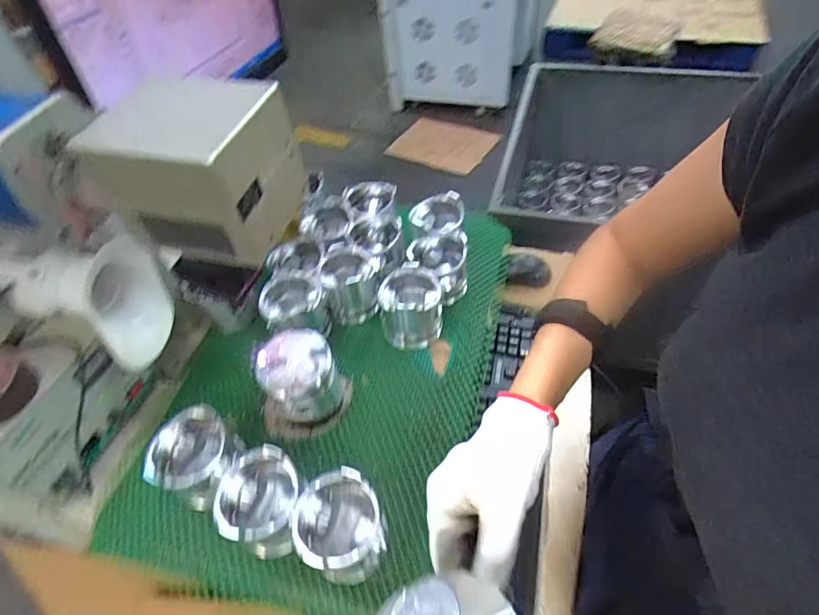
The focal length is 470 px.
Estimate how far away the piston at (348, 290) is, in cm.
75.0
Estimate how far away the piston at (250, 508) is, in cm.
53.5
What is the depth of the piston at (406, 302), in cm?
70.0
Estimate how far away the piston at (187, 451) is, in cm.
57.5
